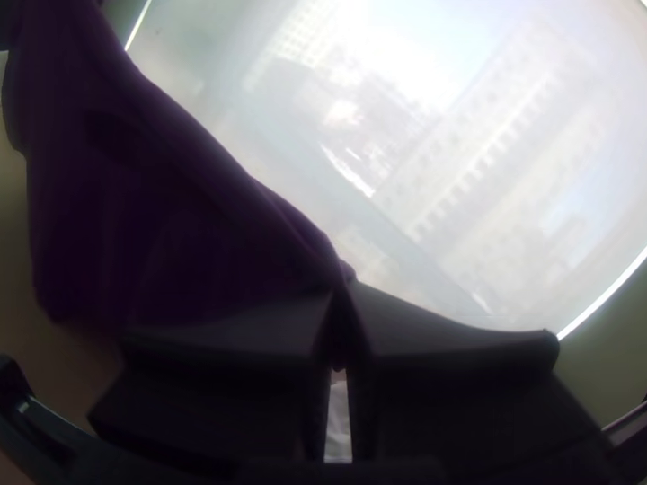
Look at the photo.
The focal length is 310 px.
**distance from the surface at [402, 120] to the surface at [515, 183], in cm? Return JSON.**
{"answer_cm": 31.6}

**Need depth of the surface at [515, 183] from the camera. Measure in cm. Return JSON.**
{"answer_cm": 61.8}

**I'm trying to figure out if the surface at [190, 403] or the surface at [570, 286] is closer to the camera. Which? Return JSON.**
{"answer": "surface at [190, 403]"}

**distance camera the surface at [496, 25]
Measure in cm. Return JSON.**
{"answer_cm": 49.6}

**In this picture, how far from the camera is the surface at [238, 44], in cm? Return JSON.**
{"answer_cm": 77.3}

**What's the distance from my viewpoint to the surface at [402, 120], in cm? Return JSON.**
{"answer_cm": 68.1}

